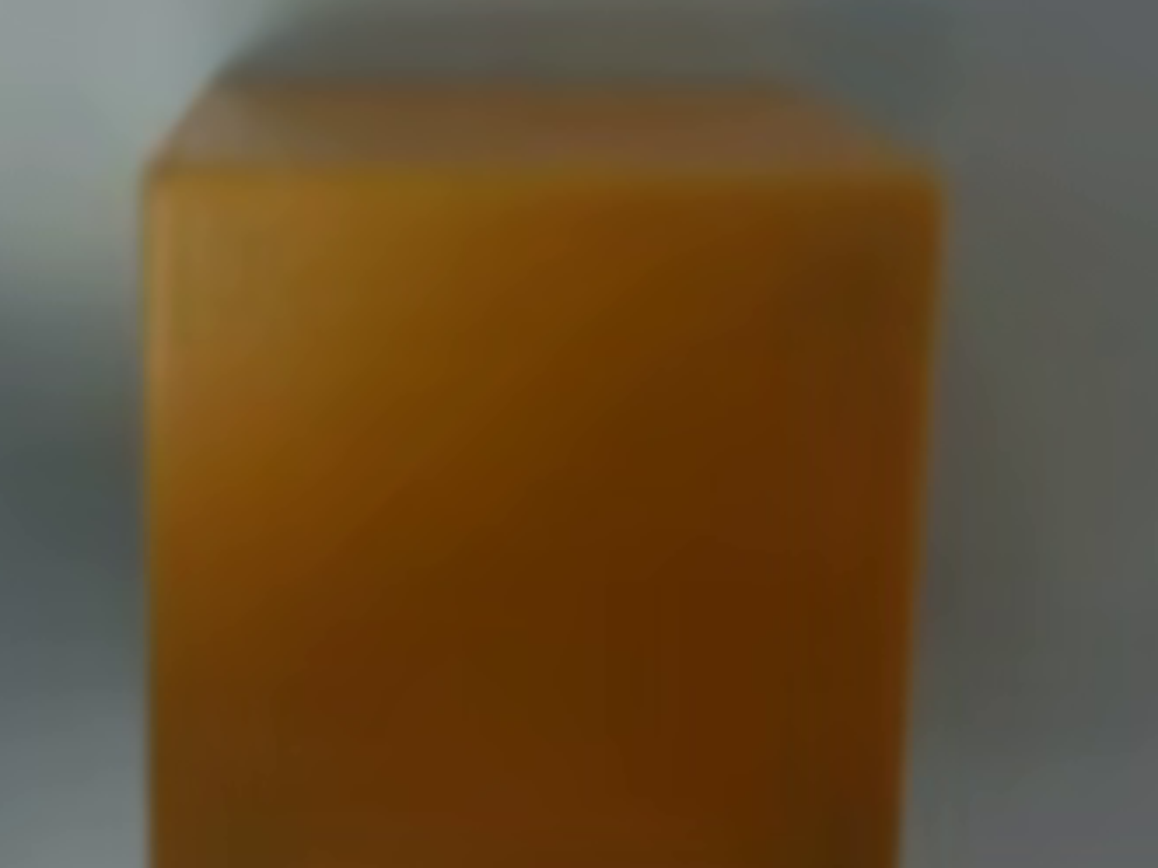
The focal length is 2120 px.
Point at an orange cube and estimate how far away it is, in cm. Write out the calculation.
Position in the image: (537, 512)
Opposite edges: (149, 457), (926, 473)
Size in the image = sqrt((926 - 149)^2 + (473 - 457)^2) = 777 px
True size: about 3.9 cm
Depth = focal length * true size / size in the image = 2120 * 3.9 / 777 = 10.6 cm
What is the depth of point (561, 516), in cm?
10.7
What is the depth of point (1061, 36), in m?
0.14
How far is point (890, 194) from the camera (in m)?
0.10
